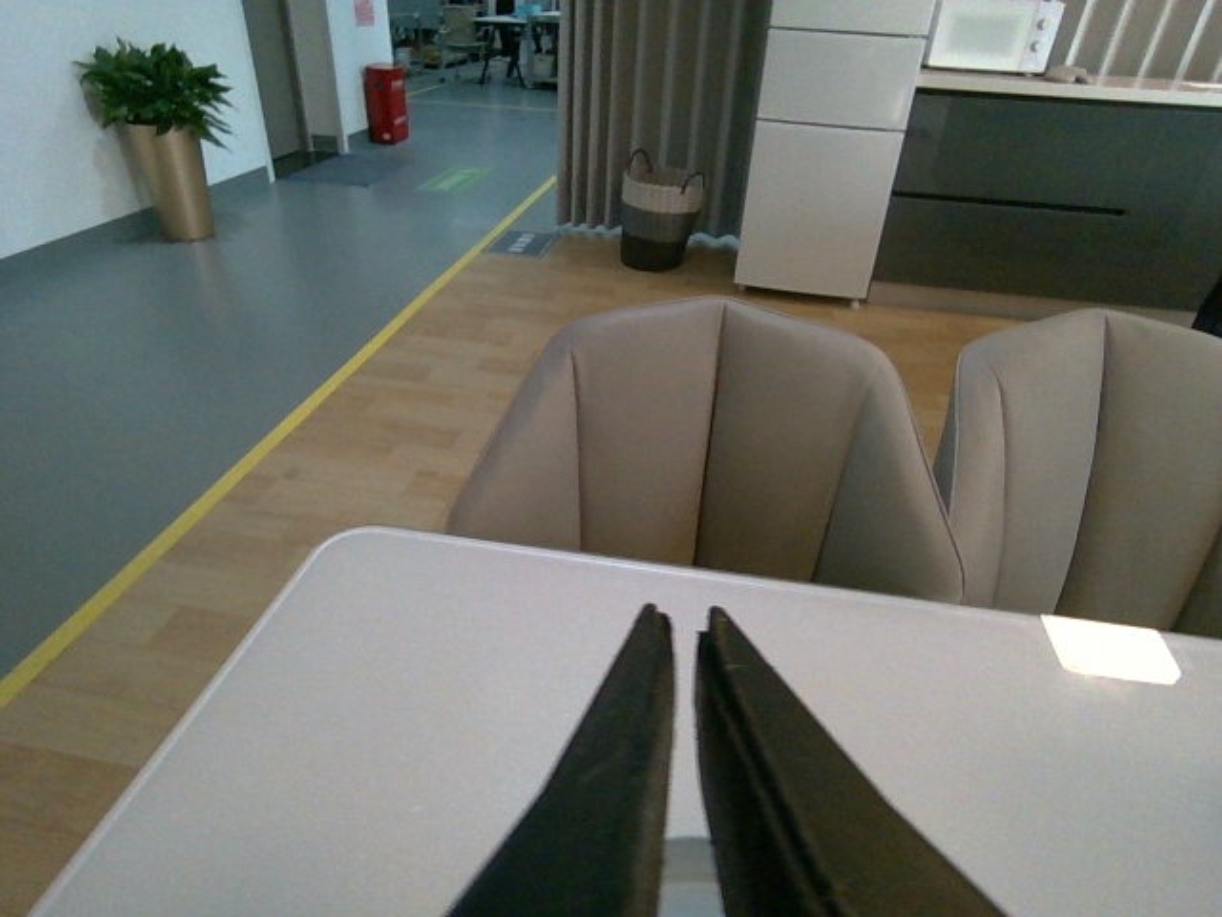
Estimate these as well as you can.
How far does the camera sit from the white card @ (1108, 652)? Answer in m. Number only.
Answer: 0.619
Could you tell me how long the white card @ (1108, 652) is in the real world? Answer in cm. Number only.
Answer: 9.8
